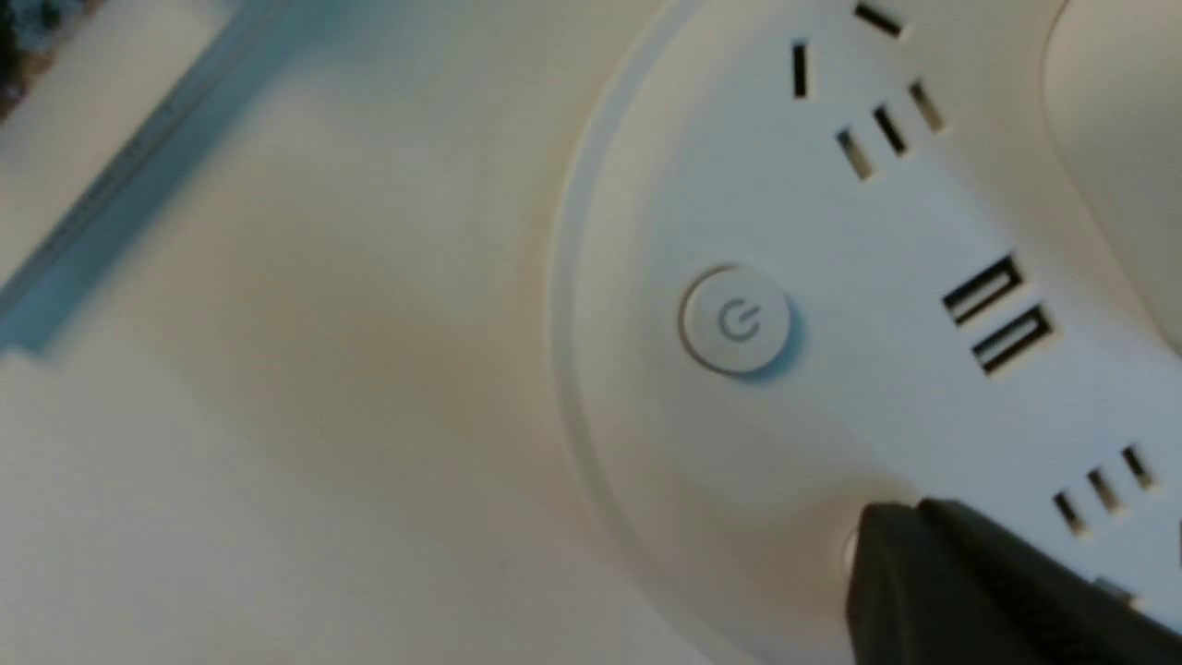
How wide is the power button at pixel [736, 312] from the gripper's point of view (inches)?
0.6 in
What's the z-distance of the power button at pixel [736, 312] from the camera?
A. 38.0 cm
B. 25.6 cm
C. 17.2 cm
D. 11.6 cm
D
